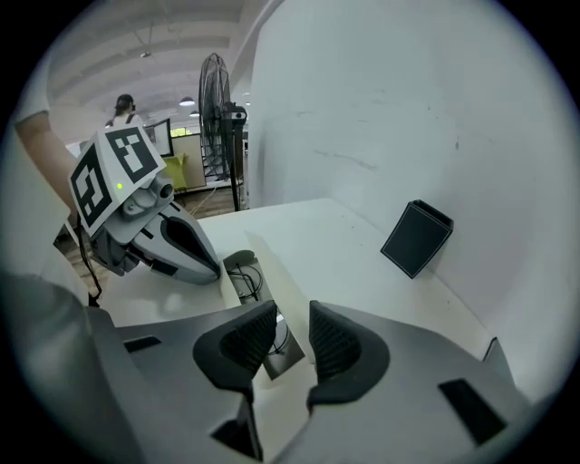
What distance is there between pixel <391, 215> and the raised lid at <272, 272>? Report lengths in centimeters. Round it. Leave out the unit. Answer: 32
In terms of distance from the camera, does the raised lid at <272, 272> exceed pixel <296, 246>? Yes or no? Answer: No
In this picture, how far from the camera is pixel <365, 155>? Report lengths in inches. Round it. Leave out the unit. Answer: 13
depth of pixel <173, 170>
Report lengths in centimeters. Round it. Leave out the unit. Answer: 146
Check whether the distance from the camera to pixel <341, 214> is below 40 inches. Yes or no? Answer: Yes
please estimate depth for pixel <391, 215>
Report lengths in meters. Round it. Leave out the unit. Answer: 0.30
